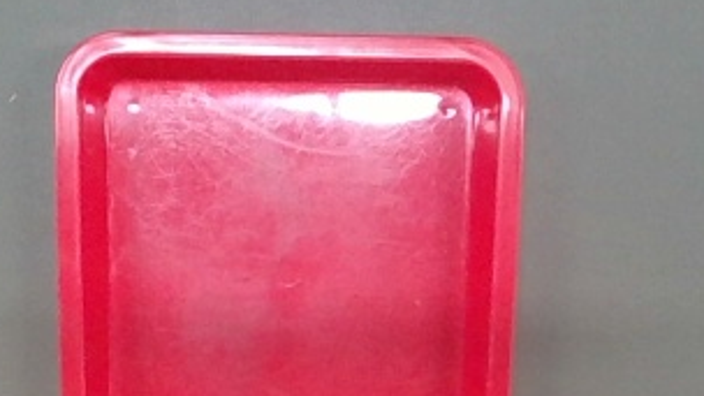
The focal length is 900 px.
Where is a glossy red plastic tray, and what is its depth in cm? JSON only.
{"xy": [290, 207], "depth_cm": 53.8}
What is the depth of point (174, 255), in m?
0.543
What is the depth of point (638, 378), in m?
0.557
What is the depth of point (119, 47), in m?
0.498
